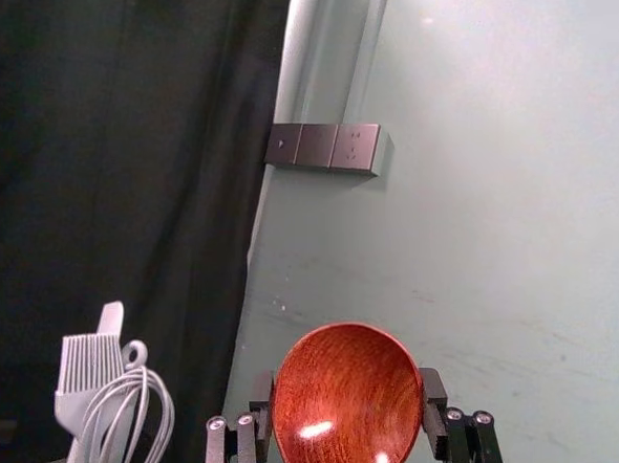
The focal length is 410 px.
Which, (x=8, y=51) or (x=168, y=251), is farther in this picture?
(x=168, y=251)

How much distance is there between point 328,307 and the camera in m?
0.793

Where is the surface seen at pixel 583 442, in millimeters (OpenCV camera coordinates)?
(363, 280, 534)

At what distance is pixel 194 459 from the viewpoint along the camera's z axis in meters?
0.867

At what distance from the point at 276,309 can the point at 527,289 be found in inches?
18.91

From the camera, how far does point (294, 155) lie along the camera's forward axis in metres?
0.833

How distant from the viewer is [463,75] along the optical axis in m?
0.696

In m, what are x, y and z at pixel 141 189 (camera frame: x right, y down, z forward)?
(-0.319, -0.081, 0.789)

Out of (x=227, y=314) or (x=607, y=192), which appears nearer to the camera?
(x=607, y=192)

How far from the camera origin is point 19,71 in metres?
0.632

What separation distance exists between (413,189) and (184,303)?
519 millimetres

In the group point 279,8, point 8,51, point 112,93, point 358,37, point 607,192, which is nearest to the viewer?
point 607,192

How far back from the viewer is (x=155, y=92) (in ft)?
2.528

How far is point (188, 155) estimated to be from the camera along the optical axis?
0.834 meters

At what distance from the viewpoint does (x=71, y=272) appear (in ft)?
2.438

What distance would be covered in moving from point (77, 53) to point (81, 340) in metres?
0.617

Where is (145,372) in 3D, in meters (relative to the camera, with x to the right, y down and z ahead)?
(-0.089, 0.077, 0.224)

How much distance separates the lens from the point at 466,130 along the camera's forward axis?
0.681m

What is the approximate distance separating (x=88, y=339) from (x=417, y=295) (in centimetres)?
55.1

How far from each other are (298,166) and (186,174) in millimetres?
227

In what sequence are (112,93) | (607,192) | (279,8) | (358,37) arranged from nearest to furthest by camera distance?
(607,192)
(112,93)
(358,37)
(279,8)

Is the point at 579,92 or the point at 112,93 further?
the point at 112,93

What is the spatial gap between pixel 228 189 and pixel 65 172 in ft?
0.979
